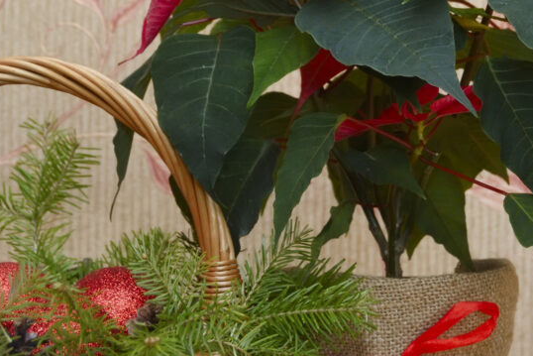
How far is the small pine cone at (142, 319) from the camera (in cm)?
52.8
